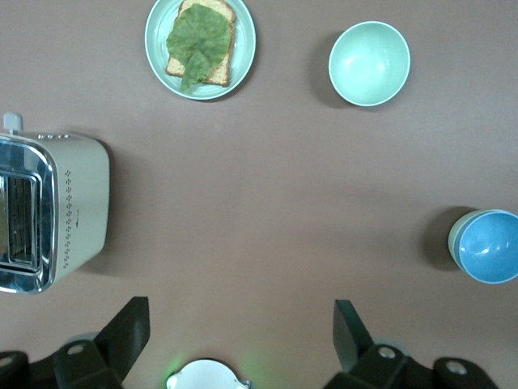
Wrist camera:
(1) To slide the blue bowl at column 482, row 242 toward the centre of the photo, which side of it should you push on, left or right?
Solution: Right
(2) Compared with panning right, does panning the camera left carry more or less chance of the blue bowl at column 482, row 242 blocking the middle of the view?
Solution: Less
